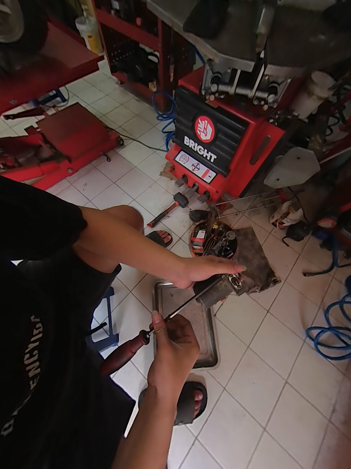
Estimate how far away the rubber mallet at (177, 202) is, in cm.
93.9
